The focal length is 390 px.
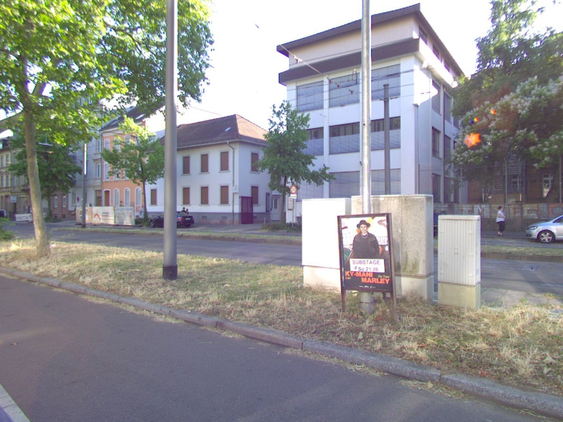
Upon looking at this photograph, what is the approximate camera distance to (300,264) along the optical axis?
1120 cm

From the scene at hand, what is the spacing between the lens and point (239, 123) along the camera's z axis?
138 feet

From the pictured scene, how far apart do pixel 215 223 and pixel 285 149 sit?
1503 centimetres

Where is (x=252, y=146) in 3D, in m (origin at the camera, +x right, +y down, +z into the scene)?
(-2.85, -6.21, 38.65)

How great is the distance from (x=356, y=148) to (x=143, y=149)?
20554 mm

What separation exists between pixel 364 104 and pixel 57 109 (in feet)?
26.9

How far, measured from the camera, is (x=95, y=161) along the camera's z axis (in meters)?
51.8

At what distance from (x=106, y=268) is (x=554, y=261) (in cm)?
1205

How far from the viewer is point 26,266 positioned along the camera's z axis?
9111 mm

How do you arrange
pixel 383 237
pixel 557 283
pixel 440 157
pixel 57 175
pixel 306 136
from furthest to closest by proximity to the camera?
1. pixel 57 175
2. pixel 440 157
3. pixel 306 136
4. pixel 557 283
5. pixel 383 237

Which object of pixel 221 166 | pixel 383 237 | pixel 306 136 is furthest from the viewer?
pixel 221 166

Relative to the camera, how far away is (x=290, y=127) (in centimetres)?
2762

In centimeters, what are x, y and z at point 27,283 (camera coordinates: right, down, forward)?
(-510, 142, 789)

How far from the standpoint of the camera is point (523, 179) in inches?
1461

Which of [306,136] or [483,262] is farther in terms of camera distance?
[306,136]

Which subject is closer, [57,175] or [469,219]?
[469,219]

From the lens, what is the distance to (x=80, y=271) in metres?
8.17

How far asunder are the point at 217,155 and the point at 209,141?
5.18 ft

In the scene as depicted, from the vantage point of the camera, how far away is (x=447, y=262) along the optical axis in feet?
16.5

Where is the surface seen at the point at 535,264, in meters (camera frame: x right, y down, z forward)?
(7.22, 1.46, 10.99)

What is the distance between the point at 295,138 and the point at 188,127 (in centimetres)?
2453

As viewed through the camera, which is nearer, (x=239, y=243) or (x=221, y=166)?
(x=239, y=243)

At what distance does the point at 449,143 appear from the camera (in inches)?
1437
